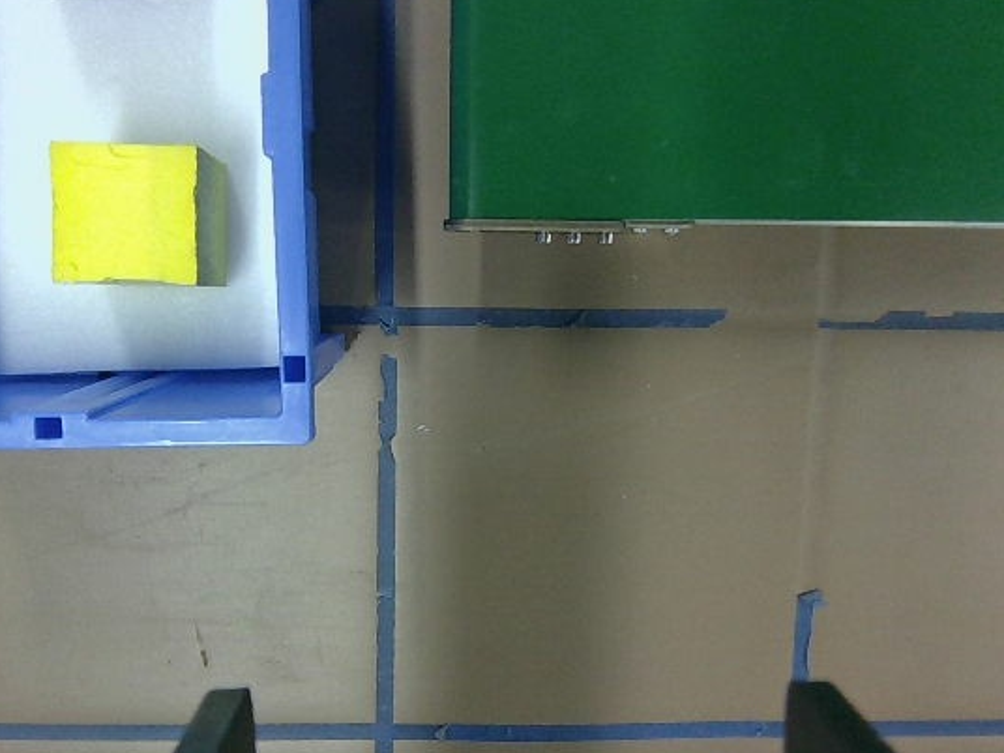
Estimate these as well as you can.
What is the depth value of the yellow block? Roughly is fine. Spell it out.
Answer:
thirty-eight centimetres
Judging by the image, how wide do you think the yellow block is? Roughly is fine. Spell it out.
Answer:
seven centimetres
